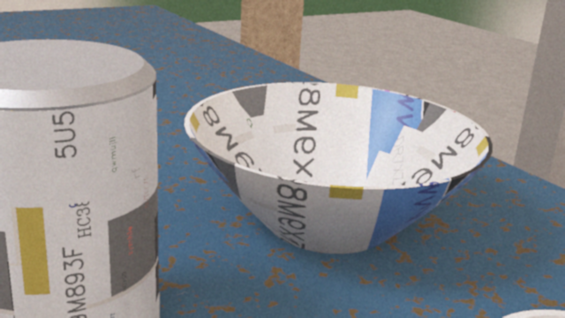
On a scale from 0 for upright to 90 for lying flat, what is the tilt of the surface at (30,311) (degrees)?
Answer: 0 degrees
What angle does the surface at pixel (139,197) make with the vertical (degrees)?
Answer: 0 degrees
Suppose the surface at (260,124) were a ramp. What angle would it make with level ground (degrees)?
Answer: 53 degrees
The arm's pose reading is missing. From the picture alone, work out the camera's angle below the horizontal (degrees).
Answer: 22 degrees
